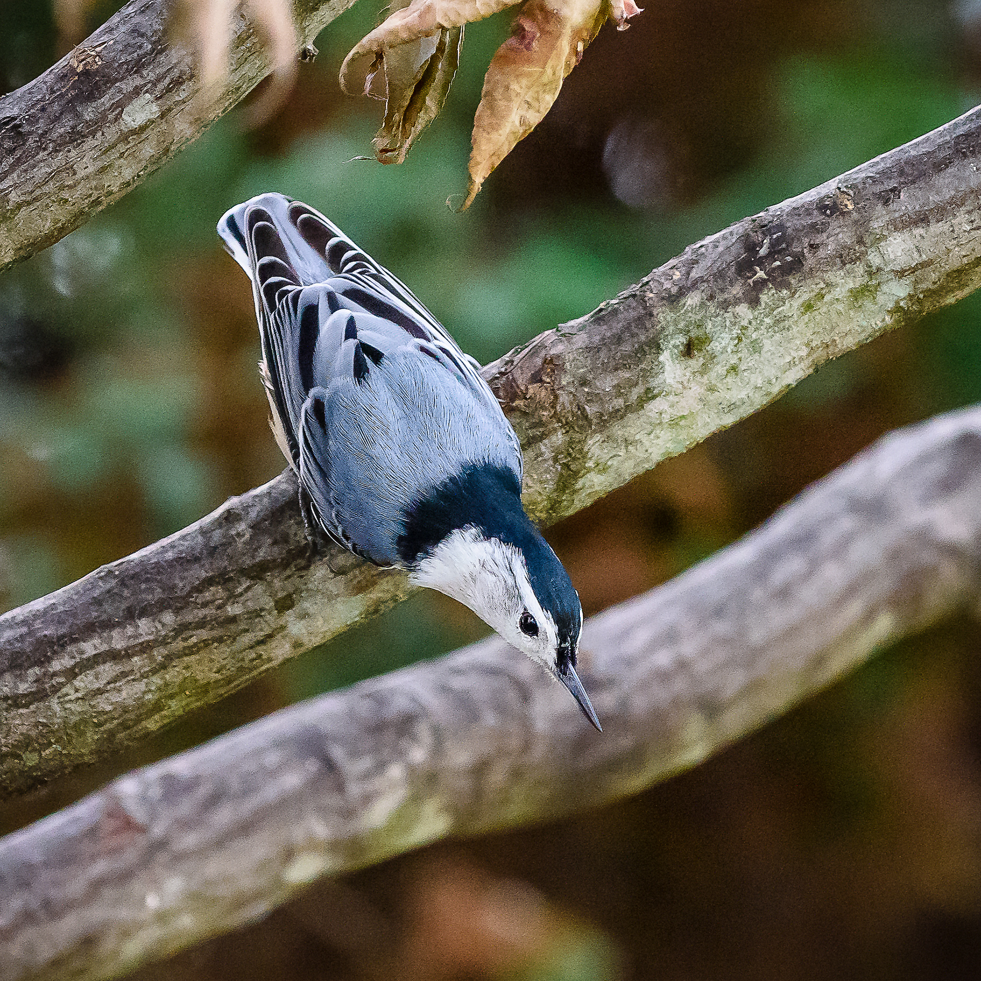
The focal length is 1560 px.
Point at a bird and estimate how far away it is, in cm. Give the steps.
Location: (398, 431)
Edges: (241, 204), (599, 730)
Span in pixels = √((599 - 241)² + (730 - 204)²) = 636 px
True span ≈ 13.5 cm
Distance from the camera = focal length · true span / span in pixels = 1560 · 13.5 / 636 = 33.1 cm
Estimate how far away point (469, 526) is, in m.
0.323
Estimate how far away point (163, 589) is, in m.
0.318
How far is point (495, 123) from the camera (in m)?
0.223
